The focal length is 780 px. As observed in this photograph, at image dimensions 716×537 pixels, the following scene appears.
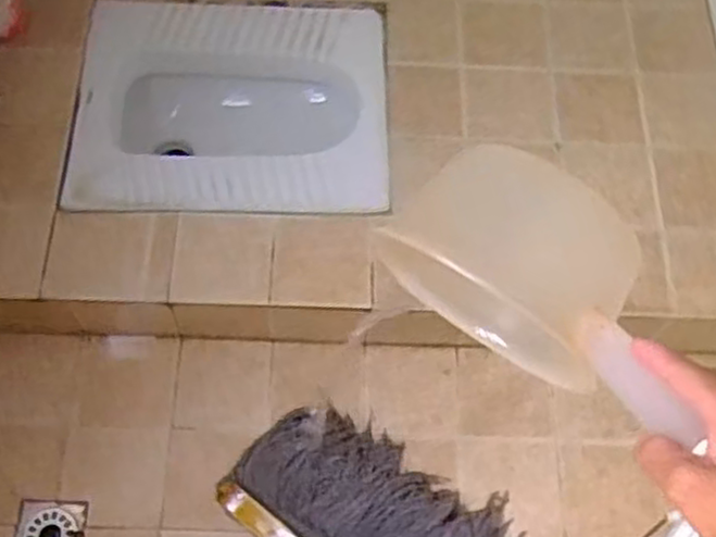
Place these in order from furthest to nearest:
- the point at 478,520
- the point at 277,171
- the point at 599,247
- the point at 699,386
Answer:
1. the point at 277,171
2. the point at 478,520
3. the point at 599,247
4. the point at 699,386

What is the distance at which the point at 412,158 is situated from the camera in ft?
4.069

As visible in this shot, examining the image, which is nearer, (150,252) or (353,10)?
(150,252)

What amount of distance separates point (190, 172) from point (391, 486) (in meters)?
0.568

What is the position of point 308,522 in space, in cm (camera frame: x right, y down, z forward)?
(-7.3, 37.1, 113.5)

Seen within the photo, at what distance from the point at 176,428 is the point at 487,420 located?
48.3 cm

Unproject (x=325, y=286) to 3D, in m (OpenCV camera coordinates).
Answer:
(-0.049, 0.027, 1.174)

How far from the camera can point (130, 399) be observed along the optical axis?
1.189 meters

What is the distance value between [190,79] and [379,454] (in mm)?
713

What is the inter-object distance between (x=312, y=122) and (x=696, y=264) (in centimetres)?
64.9

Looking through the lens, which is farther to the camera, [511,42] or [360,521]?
[511,42]

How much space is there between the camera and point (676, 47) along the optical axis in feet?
4.513

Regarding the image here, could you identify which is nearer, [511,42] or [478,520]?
[478,520]

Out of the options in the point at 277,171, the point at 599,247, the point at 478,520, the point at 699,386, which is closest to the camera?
the point at 699,386

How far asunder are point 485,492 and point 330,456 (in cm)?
24.1

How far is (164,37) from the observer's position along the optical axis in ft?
4.371

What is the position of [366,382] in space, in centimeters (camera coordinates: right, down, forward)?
(1.4, 18.0, 124.0)

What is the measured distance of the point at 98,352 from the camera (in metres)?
1.198

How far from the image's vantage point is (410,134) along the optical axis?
126.4 cm

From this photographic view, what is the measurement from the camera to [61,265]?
3.749ft

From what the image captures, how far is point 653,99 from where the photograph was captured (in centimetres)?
130.6

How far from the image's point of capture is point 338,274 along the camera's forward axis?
46.26 inches

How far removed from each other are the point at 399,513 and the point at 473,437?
171 mm
